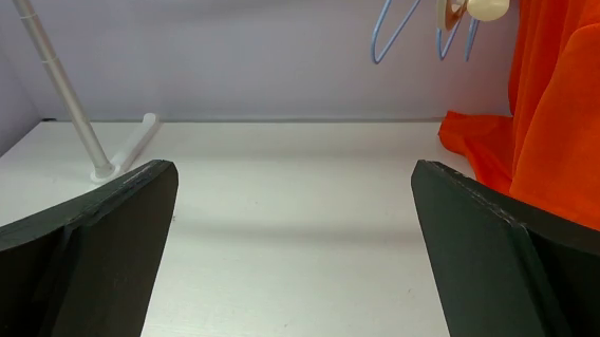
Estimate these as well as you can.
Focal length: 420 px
**Along the direction of approach, how far does the t-shirt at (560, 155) lie ahead of the tips in m?**
0.089

**Exercise: find the lateral displacement from the fingertips to the t-shirt. Give it in m.**
right 0.191

